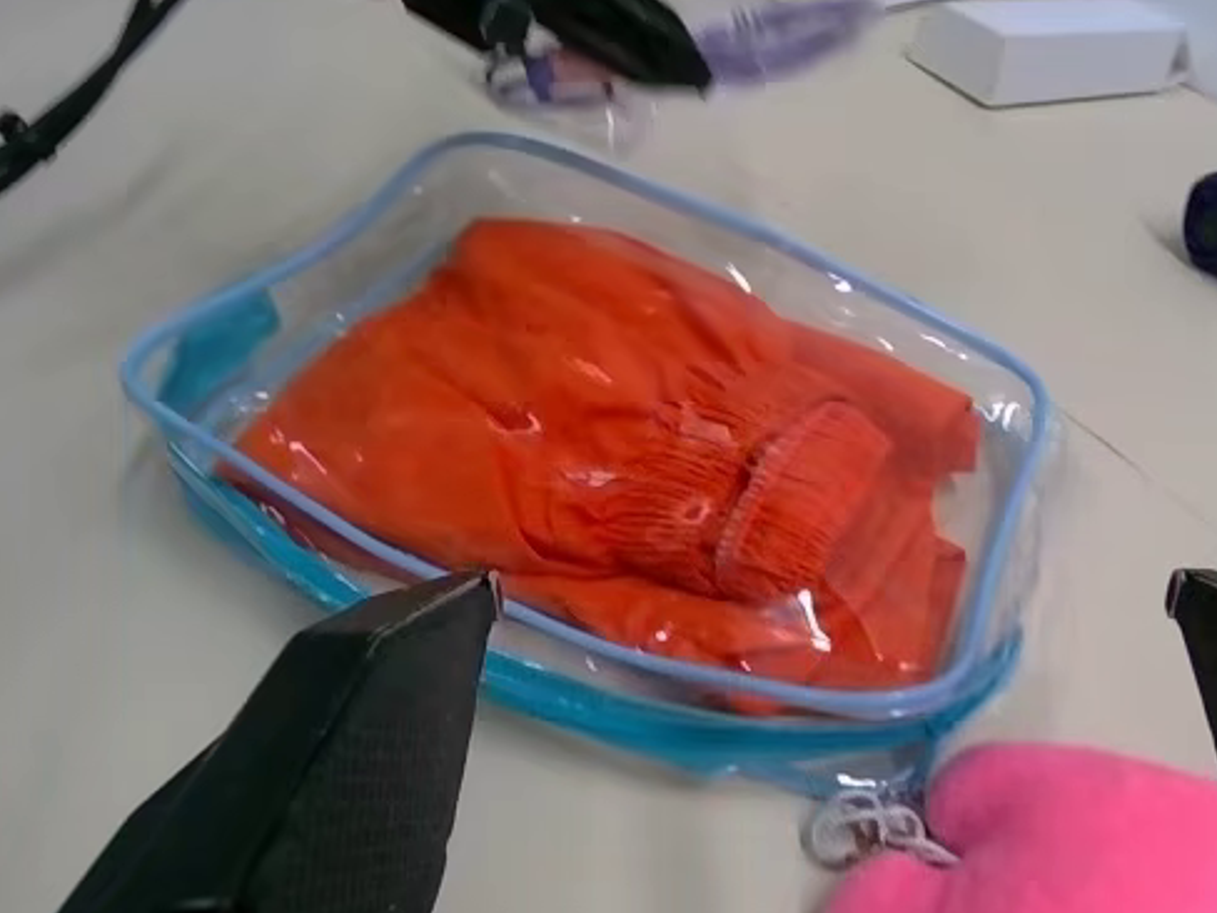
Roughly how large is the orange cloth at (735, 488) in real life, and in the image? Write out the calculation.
Physical size ~ 19.7 cm
Edges: (361, 324), (959, 587)
Size in pixels = sqrt((959 - 361)**2 + (587 - 324)**2) = 653 px
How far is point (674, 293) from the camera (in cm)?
32.6
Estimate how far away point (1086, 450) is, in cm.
36.2
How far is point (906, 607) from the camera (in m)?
0.270
